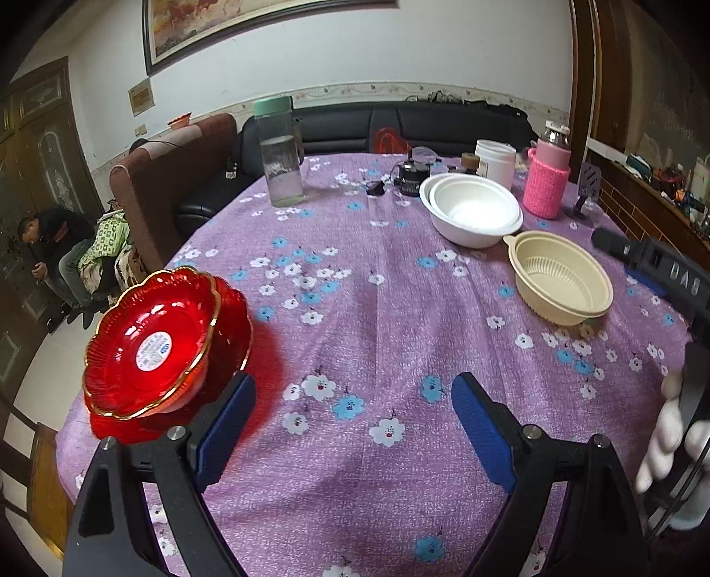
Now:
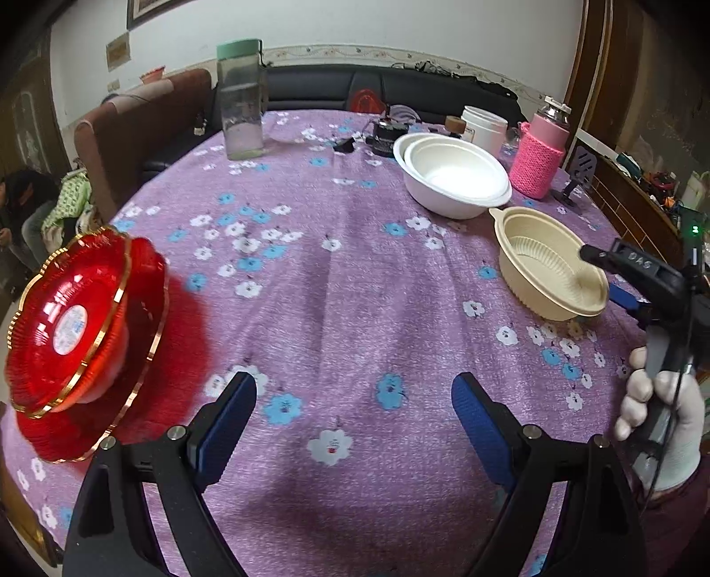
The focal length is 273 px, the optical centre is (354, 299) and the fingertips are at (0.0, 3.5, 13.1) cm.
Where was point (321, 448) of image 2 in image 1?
[381, 434]
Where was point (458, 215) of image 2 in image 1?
[478, 245]
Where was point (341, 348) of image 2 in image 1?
[391, 359]
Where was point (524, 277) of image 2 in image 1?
[535, 293]
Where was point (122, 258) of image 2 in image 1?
[210, 293]
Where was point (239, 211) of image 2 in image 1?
[293, 254]
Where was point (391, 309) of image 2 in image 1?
[428, 327]
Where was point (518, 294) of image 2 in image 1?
[533, 307]
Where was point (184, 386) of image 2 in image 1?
[262, 395]
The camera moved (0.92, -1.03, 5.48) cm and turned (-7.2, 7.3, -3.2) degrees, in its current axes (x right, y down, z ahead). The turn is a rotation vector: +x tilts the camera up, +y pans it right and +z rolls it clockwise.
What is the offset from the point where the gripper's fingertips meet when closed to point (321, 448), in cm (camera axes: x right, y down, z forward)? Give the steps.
In image 1: (381, 434)
Lens distortion: significant, but it mostly cancels in the depth
Without the rotation = (381, 434) rotated by (7.2, -7.3, 3.2) degrees = (339, 394)
Parallax in y = 394 - 448 = -54 px
Pixels from centre = 394 - 299 = 95 px
Depth = (focal length * move down - pixels from centre * move ahead) / parallax = (273 * (-1.03) - 95 * 5.48) / (-54) = (-281.19 - 520.6) / (-54) = -801.79 / (-54) = 14.8 cm
Right of the camera: about -2.0 cm
Down from the camera: about 9.1 cm
Offset = (right, down, depth) - fingertips = (-2.0, 9.1, 14.8) - (0.0, 3.5, 13.1) = (-2.0, 5.6, 1.7) cm
Is that point where the fingertips would close? no
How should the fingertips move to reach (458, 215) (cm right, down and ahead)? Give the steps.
In image 1: (478, 245)
Lens distortion: too large to triangulate
Estimated depth: about 28.0 cm
Right of the camera: about 11.6 cm
Down from the camera: about -9.3 cm
Offset = (right, down, depth) - fingertips = (11.6, -9.3, 28.0) - (0.0, 3.5, 13.1) = (11.6, -12.8, 14.9) cm
Is that point where the fingertips would close? no
